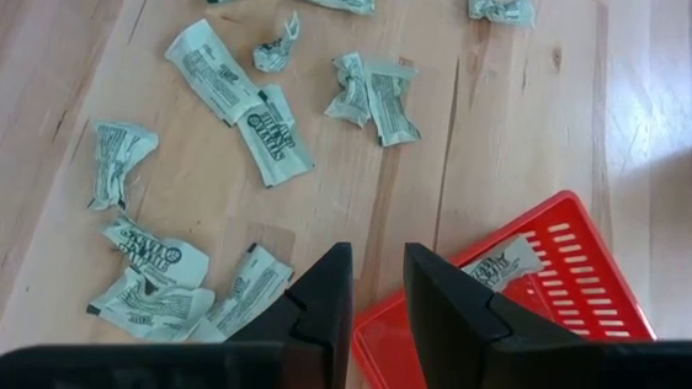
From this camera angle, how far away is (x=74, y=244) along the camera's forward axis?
210mm

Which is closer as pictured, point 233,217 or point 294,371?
point 294,371

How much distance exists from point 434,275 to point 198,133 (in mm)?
191

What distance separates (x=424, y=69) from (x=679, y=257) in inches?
9.60

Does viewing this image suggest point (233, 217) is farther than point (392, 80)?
No

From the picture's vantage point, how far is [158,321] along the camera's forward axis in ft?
0.69

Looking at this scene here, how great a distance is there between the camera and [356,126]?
0.26 metres

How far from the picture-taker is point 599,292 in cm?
23.1

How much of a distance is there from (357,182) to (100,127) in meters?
0.15

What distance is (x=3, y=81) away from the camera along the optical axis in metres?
0.22

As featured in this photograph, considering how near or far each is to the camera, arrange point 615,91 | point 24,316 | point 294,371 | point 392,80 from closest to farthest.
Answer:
point 294,371 → point 24,316 → point 392,80 → point 615,91

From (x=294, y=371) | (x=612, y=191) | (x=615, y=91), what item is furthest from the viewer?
(x=615, y=91)

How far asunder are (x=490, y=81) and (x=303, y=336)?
0.918 ft

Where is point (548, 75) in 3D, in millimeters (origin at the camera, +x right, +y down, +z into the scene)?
(157, -92, 308)

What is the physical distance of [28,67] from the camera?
0.22 m

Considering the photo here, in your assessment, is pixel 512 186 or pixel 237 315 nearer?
pixel 237 315

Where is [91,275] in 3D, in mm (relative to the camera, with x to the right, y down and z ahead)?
(-133, 42, 209)

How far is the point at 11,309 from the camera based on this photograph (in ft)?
0.65

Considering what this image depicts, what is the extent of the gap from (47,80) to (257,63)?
11.6cm

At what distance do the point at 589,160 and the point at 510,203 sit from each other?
0.265 ft

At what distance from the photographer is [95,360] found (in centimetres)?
3.5

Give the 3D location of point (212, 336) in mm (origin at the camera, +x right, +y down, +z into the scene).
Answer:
(-71, 76, 214)

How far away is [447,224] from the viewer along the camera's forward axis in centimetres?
26.2
